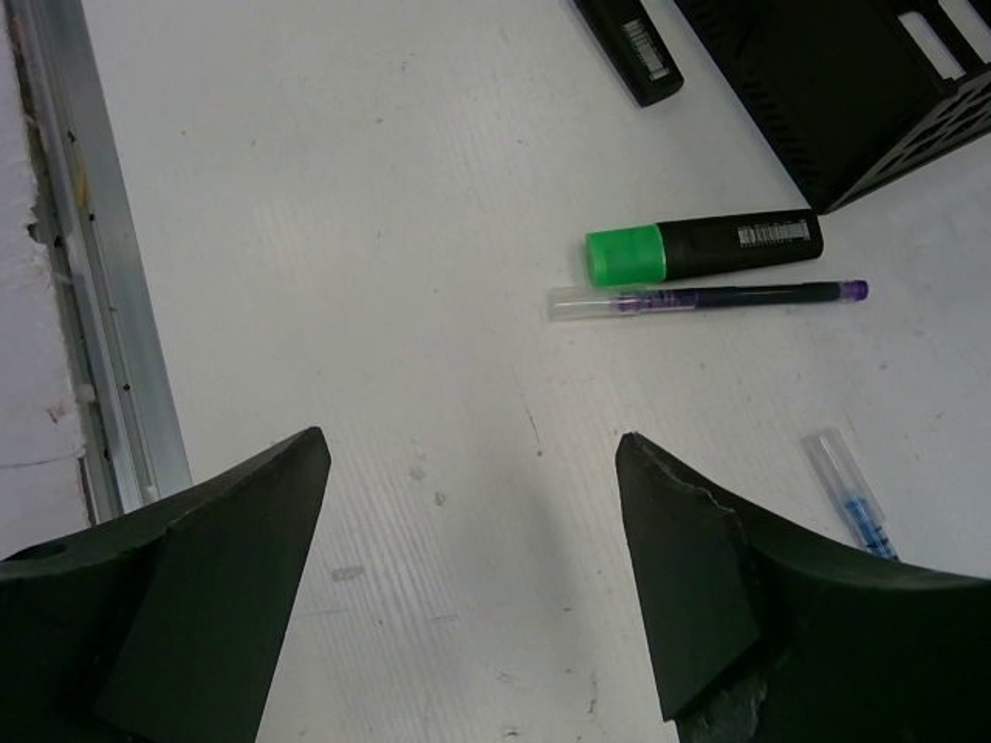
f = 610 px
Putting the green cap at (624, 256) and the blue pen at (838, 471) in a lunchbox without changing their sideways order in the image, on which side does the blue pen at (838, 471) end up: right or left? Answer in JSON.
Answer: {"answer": "right"}
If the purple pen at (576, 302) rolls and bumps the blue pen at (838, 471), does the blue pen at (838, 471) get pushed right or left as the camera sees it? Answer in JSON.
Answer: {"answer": "right"}
